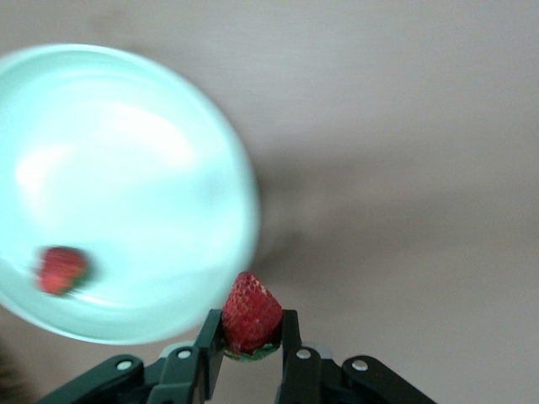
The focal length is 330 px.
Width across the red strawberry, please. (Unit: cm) 2.7 centimeters
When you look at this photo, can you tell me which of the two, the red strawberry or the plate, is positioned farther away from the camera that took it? the plate
